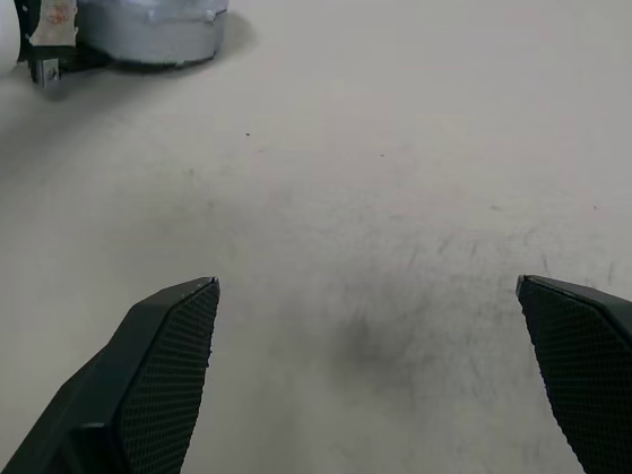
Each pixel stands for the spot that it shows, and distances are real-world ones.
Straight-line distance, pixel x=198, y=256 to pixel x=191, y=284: 77mm.
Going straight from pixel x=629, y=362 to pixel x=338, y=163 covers 145mm.
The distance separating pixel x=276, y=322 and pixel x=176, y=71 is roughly 166mm.
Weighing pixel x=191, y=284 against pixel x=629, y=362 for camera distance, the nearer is pixel x=629, y=362.
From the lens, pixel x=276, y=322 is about 151mm away.
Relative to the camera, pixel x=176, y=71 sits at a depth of 246mm.
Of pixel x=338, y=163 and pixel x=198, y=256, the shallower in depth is pixel x=198, y=256.
